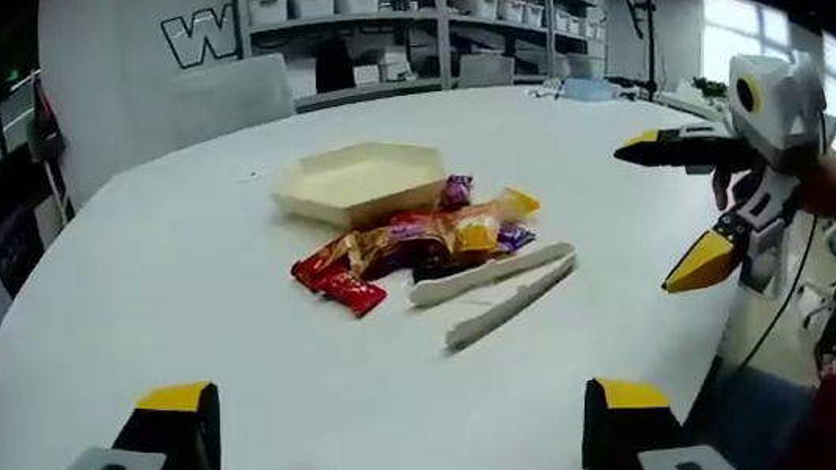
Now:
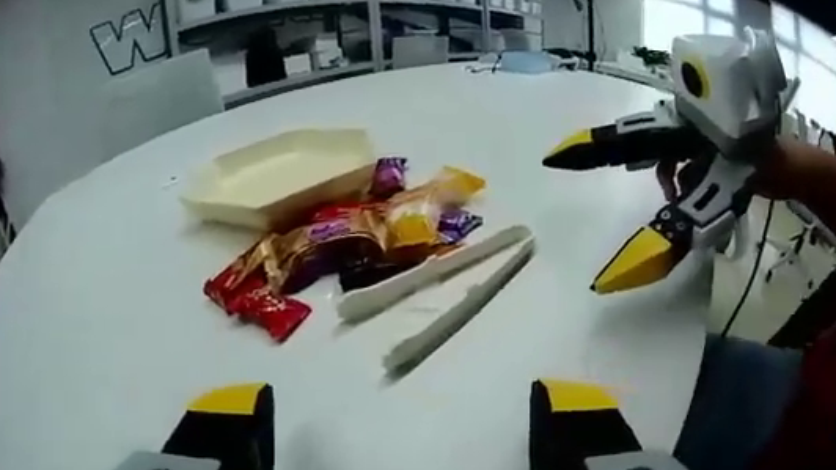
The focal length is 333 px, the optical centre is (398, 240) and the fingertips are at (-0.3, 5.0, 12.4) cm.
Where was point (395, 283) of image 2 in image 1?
[458, 279]
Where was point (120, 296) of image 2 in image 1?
[203, 270]
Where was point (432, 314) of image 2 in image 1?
[487, 306]
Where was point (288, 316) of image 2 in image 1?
[367, 297]
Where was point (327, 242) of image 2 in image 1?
[405, 241]
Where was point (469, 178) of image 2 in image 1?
[525, 199]
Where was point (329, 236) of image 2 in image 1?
[407, 236]
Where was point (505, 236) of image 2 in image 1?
[552, 250]
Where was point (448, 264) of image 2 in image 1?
[503, 269]
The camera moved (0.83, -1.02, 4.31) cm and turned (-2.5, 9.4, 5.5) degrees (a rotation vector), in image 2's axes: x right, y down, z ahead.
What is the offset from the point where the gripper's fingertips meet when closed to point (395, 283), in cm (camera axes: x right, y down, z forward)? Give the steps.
In image 1: (458, 279)
Lens distortion: small
Corrected for the turn = (458, 279) rotated by (2.5, -9.4, -5.5) degrees = (405, 261)
Disparity in y = 261 - 283 = -22 px
Pixels from centre = 261 - 240 = 21 px
Depth = (focal length * move down - pixels from centre * move ahead) / disparity = (333 * (-1.02) - 21 * 4.31) / (-22) = (-339.66 - 90.51) / (-22) = -430.17 / (-22) = 19.6 cm
Right of the camera = (x - centre x) * depth / focal length = (395 - 398) * 19.6 / 333 = -0.2 cm
Down from the camera = (y - centre y) * depth / focal length = (283 - 240) * 19.6 / 333 = 2.5 cm
From the fingertips = (right, down, depth) - fingertips = (-0.2, 2.5, 19.6) - (-0.3, 5.0, 12.4) = (0.1, -2.5, 7.2) cm
Would closing now pinch that exact spot? no
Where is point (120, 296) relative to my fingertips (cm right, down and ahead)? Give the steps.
In image 1: (203, 270)
Lens distortion: too large to triangulate
Estimated depth ~ 20.8 cm
Right of the camera ~ -23.9 cm
Down from the camera ~ 4.8 cm
From the fingertips = (right, down, depth) - fingertips = (-23.9, 4.8, 20.8) - (-0.3, 5.0, 12.4) = (-23.6, -0.2, 8.4) cm
Would closing now pinch that exact spot? no
